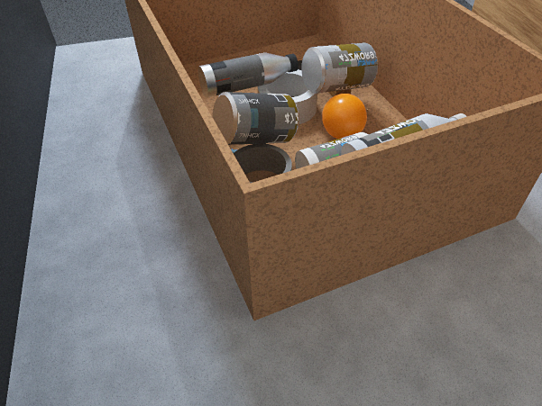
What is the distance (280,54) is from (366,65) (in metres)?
0.263

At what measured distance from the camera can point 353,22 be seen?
2.887 feet

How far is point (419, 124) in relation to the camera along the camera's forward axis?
1.899 feet

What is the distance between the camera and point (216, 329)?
1.813ft

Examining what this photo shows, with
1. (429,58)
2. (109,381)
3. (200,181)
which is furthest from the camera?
(429,58)

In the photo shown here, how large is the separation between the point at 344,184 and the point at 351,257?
135mm

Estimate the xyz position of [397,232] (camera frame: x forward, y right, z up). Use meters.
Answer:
(0.553, 0.149, -0.035)

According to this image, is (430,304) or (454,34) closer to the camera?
(430,304)

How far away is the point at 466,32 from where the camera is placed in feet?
2.067

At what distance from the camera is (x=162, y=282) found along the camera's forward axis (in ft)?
1.961

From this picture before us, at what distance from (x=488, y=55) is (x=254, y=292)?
1.406ft

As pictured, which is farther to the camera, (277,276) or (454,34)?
(454,34)

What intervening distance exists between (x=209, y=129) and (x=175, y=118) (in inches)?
9.04

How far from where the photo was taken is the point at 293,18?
97.8 cm

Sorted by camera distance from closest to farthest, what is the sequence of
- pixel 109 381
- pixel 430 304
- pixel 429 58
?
1. pixel 109 381
2. pixel 430 304
3. pixel 429 58

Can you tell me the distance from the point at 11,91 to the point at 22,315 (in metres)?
0.334

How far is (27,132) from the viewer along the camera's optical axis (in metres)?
0.723

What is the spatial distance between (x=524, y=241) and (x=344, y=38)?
1.714 ft

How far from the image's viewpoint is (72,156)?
2.512ft

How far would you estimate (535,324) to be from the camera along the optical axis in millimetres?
552

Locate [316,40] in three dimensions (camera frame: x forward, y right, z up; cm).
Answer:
(100.9, 9.8, 35.1)

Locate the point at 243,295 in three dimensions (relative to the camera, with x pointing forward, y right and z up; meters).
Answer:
(0.578, -0.035, -0.115)
